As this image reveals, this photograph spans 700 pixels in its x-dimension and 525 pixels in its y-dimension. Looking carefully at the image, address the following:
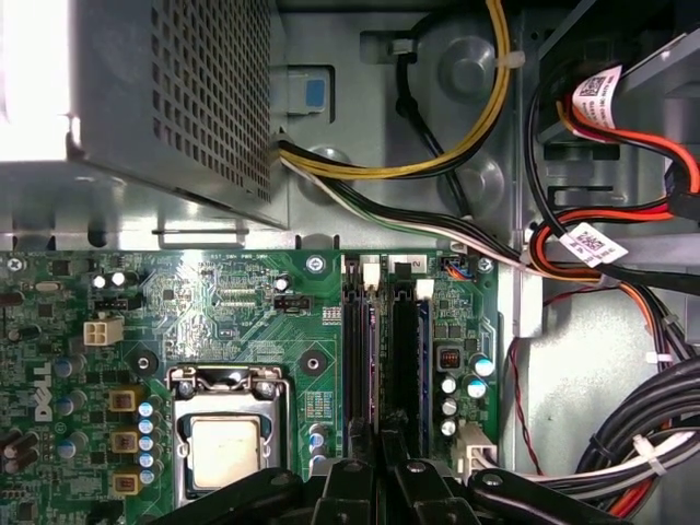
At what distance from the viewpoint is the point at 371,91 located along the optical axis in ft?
0.642

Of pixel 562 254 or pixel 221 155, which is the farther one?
pixel 562 254

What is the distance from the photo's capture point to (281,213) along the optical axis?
18.1 cm

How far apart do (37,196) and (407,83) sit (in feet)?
0.521

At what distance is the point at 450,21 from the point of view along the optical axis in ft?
0.633

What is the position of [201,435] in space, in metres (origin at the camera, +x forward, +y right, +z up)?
(0.185, -0.064, -0.072)

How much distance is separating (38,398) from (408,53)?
226 mm

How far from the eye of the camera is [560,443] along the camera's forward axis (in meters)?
0.205

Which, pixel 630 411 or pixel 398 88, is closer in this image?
pixel 630 411

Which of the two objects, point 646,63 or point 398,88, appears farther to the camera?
point 398,88

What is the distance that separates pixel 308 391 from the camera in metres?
0.189

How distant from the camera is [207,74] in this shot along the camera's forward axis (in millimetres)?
91

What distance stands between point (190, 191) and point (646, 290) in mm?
162

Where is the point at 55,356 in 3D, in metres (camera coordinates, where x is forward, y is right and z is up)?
(0.191, -0.131, -0.040)

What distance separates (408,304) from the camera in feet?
0.576

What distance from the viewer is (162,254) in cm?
18.9

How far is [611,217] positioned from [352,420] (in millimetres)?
115
